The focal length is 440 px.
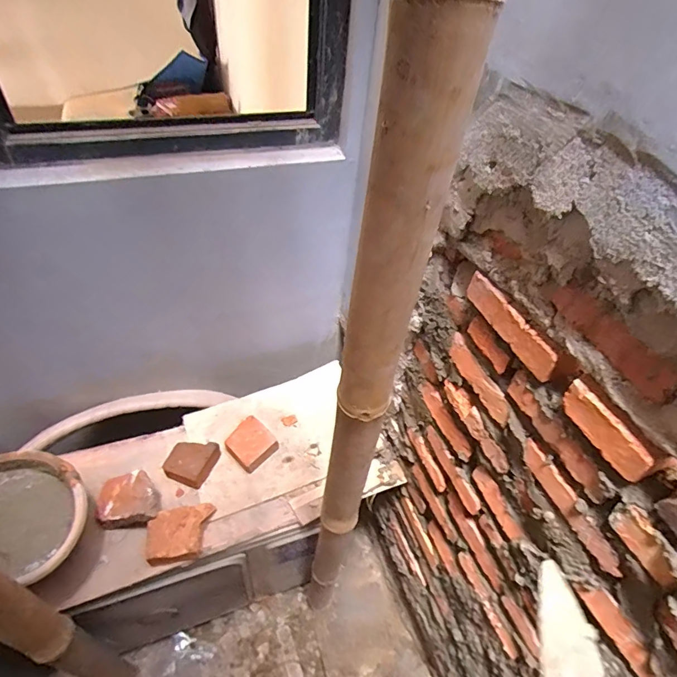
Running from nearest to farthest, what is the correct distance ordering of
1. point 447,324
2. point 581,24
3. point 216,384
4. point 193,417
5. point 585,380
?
point 581,24 → point 585,380 → point 447,324 → point 193,417 → point 216,384

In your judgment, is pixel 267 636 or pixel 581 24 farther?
pixel 267 636

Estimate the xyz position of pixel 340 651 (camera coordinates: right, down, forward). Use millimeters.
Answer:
(5, 868, 1211)

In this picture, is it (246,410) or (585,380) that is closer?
(585,380)

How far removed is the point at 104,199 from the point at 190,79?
1642mm

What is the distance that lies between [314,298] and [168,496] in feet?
2.028

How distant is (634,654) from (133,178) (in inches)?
40.19

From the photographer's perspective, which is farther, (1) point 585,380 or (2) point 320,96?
(2) point 320,96

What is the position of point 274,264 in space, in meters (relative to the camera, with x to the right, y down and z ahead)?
(-0.167, -0.194, 1.143)

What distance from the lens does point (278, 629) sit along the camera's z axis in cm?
122.8

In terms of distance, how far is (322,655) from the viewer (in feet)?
3.965

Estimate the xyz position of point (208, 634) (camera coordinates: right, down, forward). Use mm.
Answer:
(-366, 834, 1230)

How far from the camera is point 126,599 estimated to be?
908 millimetres

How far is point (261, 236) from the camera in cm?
105.9

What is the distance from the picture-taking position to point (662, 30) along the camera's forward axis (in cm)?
34.6

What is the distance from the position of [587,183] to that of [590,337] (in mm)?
168

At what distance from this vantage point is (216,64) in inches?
89.21

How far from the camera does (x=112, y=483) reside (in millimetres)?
932

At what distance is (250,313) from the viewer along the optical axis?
1.223 metres

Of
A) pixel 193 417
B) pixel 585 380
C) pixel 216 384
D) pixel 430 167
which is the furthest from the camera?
pixel 216 384

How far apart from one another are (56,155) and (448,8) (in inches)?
29.50

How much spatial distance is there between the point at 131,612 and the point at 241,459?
0.413 meters

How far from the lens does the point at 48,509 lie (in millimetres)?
820
